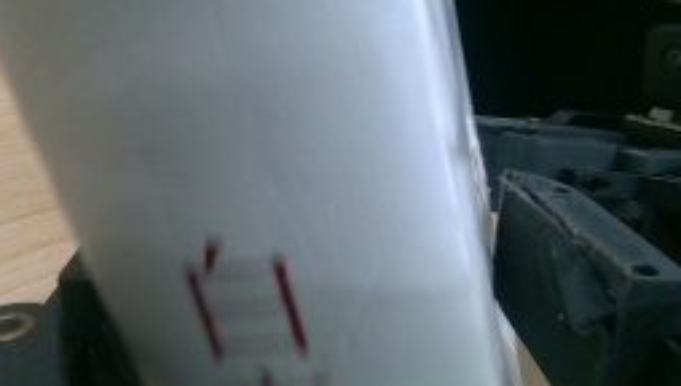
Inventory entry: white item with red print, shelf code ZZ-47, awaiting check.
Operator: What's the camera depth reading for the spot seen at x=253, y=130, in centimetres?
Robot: 6.2 cm.
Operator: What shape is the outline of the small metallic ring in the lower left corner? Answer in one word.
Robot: Round
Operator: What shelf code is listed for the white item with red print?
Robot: The shelf code listed is ZZ-47.
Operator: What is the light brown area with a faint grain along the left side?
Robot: A wooden surface
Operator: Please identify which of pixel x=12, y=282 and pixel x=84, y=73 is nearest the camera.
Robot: Pixel x=84, y=73.
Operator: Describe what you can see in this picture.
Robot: A blurry white object with dark red printed marks near the bottom fills much of the view. Dark mechanical parts are on both sides of it, and some light wood shows on the left. The upper right of the background is very dark.
